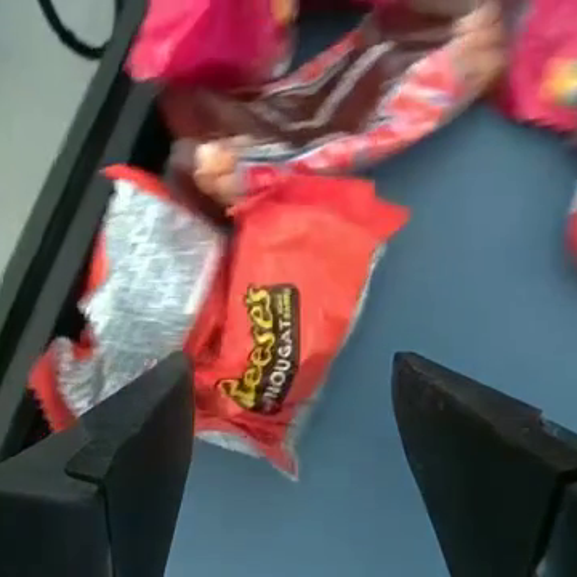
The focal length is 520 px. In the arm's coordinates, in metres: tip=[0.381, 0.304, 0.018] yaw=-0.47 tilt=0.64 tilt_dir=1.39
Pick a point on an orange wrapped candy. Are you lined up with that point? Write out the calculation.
Orange wrapped candy: pixel (271, 327)
Going straight down, the gripper lands at: (298, 384)
Gap right in the picture ~ -0.005 m
Gap up in the picture ~ 0.012 m
Picture right, in the arm's axes = (cos(yaw), sin(yaw)) = (cos(-0.47), sin(-0.47)) = (0.892, -0.453)
Picture up, in the arm's axes = (-sin(yaw), cos(yaw)) = (0.453, 0.892)
Move = gap right * picture right + gap up * picture up = -0.005 * (0.892, -0.453) + 0.012 * (0.453, 0.892) = (0.001, 0.013) m
Goal = tip + move = (0.381, 0.304) + (0.001, 0.013) = (0.382, 0.317) m
Distance to move = sqrt(0.001**2 + 0.013**2) = 0.013 m
Lined up (within 0.02 m)? 0.013 < 0.02, so yes
